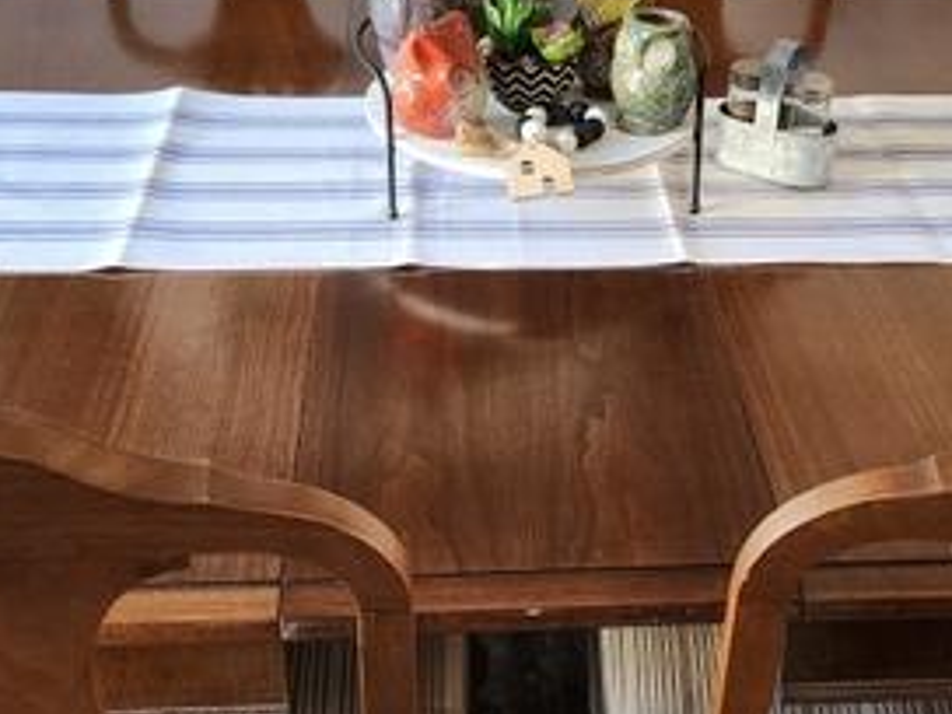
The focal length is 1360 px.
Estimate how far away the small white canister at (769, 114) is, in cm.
114.3
